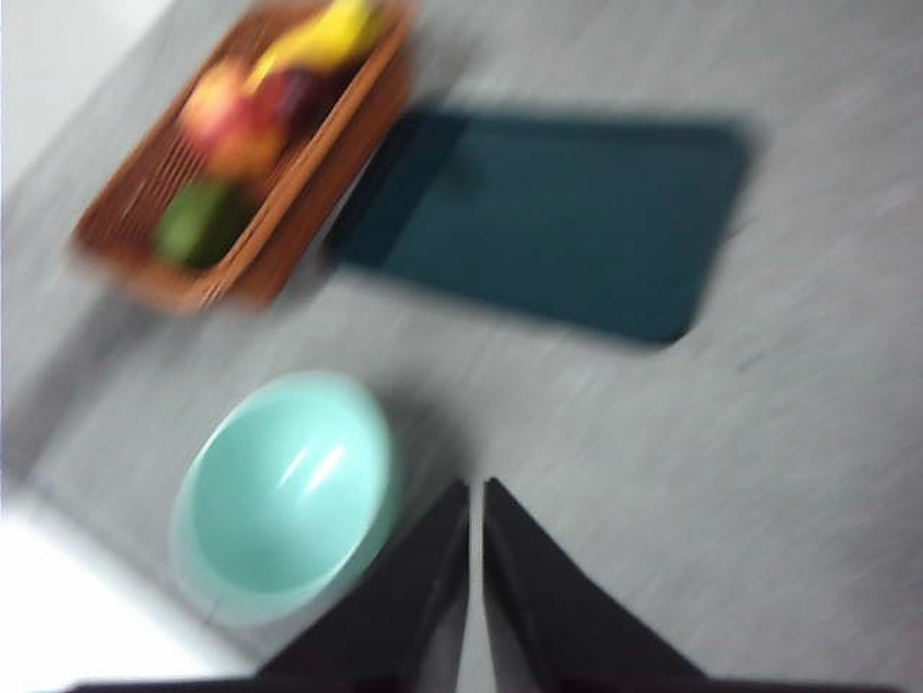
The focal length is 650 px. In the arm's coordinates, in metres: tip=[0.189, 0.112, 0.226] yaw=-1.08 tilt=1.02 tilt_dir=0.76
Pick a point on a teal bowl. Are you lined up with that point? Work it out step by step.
Teal bowl: pixel (286, 506)
Where the gripper would land if lowered vertically: (663, 661)
Gap right in the picture ≈ -0.199 m
Gap up in the picture ≈ 0.090 m
Picture right, in the arm's axes = (cos(yaw), sin(yaw)) = (cos(-1.08), sin(-1.08)) = (0.471, -0.882)
Picture up, in the arm's axes = (-sin(yaw), cos(yaw)) = (0.882, 0.471)
Move = gap right × picture right + gap up × picture up = -0.199 × (0.471, -0.882) + 0.090 × (0.882, 0.471) = (-0.014, 0.218) m
New position = tip + move = (0.189, 0.112) + (-0.014, 0.218) = (0.175, 0.330) m
Distance to move = √((-0.014)² + 0.218²) = 0.218 m
Lined up (within 0.02 m)? 0.218 ≥ 0.02, so no
